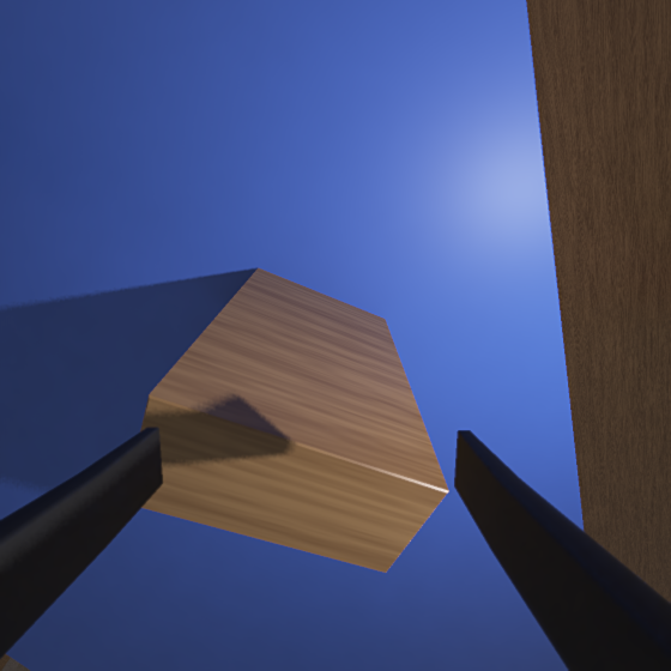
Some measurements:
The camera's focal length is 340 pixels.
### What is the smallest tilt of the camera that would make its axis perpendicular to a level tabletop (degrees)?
24

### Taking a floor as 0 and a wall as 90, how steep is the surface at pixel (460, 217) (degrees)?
0

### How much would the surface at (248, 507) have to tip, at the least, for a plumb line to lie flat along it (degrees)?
90

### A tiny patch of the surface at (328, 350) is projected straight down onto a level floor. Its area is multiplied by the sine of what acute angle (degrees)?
0

